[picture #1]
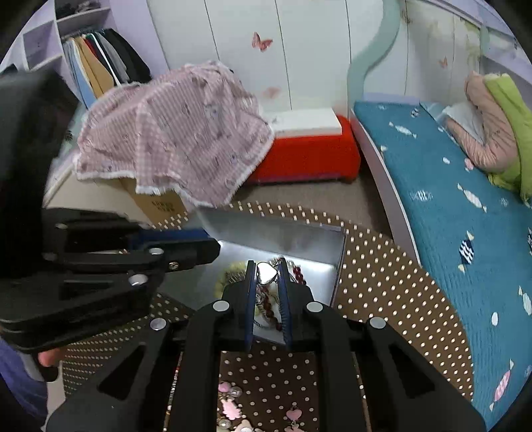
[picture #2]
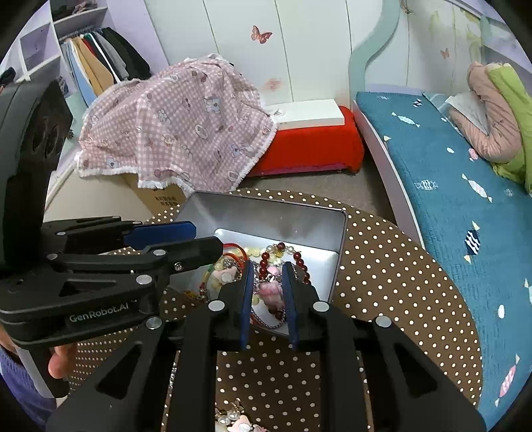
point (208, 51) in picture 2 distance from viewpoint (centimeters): 92.2
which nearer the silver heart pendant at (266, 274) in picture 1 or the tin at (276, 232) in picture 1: silver heart pendant
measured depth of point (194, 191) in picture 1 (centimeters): 76.0
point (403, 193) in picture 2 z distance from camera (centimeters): 58.0
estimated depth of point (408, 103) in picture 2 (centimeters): 87.5
